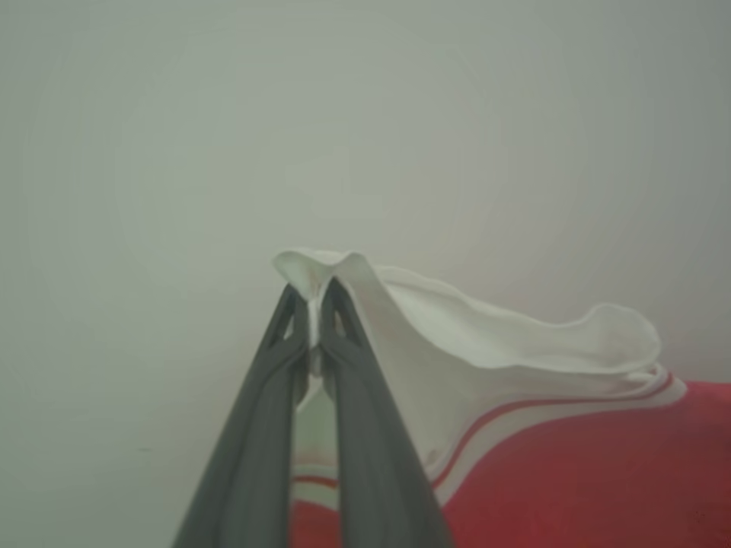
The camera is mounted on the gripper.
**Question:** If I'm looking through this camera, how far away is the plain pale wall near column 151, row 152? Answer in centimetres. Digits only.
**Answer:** 19.6

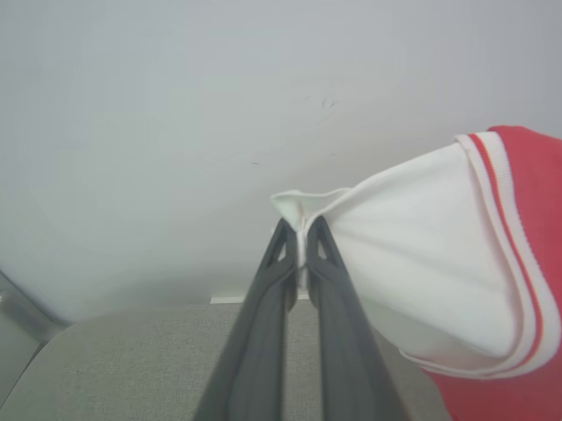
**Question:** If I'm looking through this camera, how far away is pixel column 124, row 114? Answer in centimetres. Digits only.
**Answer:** 42.5

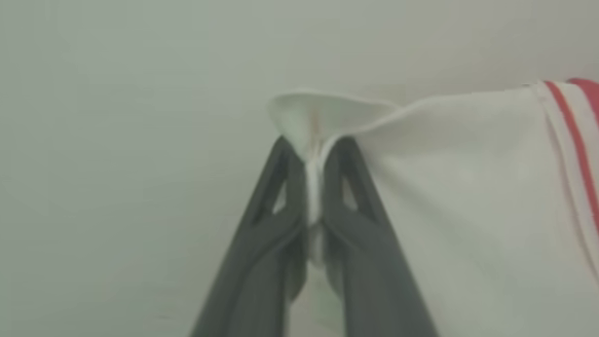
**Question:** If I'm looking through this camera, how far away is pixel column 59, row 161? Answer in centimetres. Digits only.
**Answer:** 28.3

